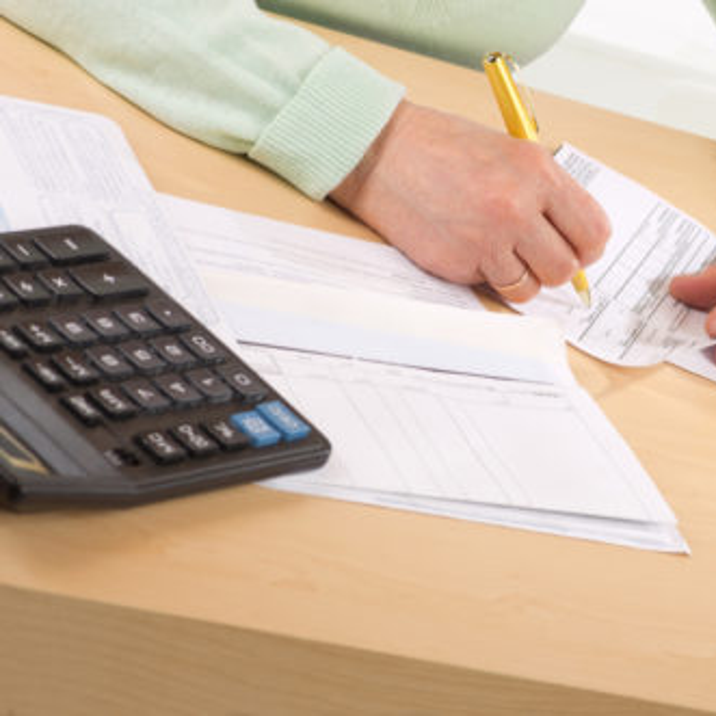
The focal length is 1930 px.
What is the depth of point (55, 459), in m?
0.654
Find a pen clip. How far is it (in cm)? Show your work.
Location: (513, 83)
Endpoints: (496, 52), (539, 130)
Size in the image = sqrt((539 - 496)**2 + (130 - 52)**2) = 89 px
Physical size ~ 4.3 cm
Distance from the camera = focal length * physical size / size in the image = 1930 * 4.3 / 89 = 93.2 cm
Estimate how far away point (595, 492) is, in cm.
76.6
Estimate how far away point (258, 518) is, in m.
0.692
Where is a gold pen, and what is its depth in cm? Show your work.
Location: (520, 126)
Endpoints: (492, 52), (589, 303)
Size in the image = sqrt((589 - 492)**2 + (303 - 52)**2) = 269 px
Physical size ~ 13.1 cm
Distance from the camera = focal length * physical size / size in the image = 1930 * 13.1 / 269 = 94.0 cm
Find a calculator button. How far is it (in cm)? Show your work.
Location: (111, 280)
Endpoints: (72, 275), (148, 286)
Size in the image = sqrt((148 - 72)**2 + (286 - 275)**2) = 77 px
Physical size ~ 2.9 cm
Distance from the camera = focal length * physical size / size in the image = 1930 * 2.9 / 77 = 72.7 cm
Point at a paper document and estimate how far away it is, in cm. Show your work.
Location: (444, 412)
Endpoints: (206, 277), (682, 541)
Size in the image = sqrt((682 - 206)**2 + (541 - 277)**2) = 544 px
Physical size ~ 21.9 cm
Distance from the camera = focal length * physical size / size in the image = 1930 * 21.9 / 544 = 77.7 cm
